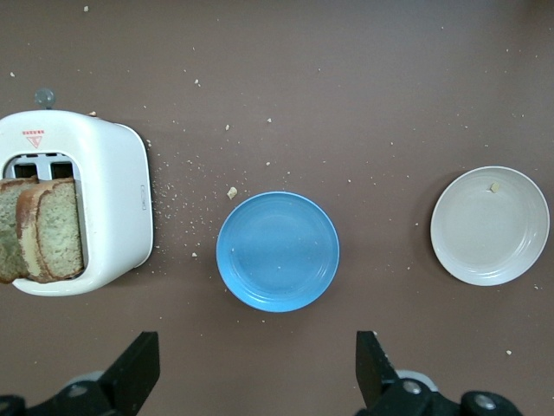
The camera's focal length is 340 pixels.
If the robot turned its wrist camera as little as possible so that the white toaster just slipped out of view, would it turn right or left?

Right.

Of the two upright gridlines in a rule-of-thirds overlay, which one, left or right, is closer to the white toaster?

Left.

